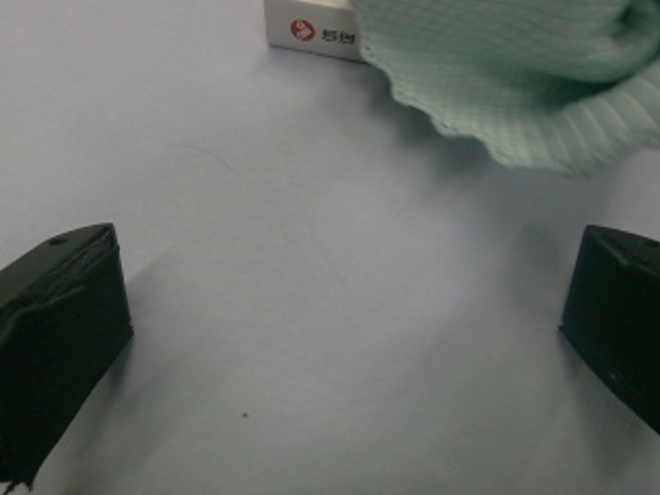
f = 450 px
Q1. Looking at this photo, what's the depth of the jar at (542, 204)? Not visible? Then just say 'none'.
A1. none

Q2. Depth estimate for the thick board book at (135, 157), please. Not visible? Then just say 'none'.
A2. none

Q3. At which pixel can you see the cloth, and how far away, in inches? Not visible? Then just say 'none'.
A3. (539, 71), 3.5 inches

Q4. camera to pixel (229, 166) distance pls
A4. 4.4 inches

